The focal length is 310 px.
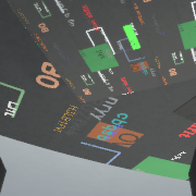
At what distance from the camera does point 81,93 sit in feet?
0.75

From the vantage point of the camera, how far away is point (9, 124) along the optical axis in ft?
1.16

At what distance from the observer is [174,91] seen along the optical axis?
0.950 ft

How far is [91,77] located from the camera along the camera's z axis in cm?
21.5

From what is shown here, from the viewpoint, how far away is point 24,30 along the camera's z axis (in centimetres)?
23.8

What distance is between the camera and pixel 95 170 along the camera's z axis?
7.955ft

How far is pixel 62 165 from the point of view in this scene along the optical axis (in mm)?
2379

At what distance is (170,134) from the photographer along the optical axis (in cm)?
35.2

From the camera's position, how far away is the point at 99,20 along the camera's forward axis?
174 mm
